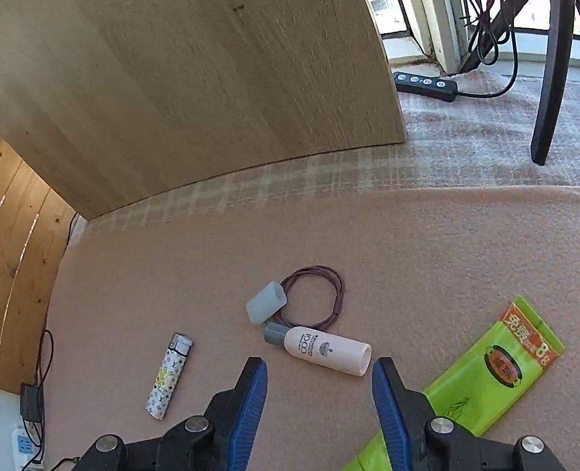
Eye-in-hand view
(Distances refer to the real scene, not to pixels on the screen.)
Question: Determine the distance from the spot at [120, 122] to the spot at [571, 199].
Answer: Approximately 0.421m.

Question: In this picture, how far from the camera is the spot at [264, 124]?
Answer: Approximately 0.268m.

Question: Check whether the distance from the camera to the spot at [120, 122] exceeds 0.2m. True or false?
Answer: True.

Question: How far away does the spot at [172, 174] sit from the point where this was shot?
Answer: Approximately 0.353m.

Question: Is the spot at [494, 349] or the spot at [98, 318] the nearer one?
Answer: The spot at [494, 349].

